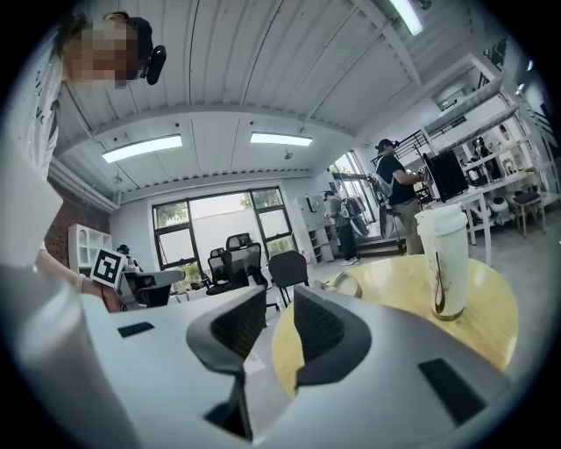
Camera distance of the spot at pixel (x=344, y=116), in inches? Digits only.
81.3
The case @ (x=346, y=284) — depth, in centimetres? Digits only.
36.6
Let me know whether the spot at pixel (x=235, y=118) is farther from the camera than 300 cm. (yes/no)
no
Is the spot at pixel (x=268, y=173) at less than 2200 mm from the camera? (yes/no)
no
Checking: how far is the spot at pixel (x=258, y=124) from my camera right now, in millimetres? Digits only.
1874
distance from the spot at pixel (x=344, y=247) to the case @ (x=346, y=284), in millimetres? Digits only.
2568
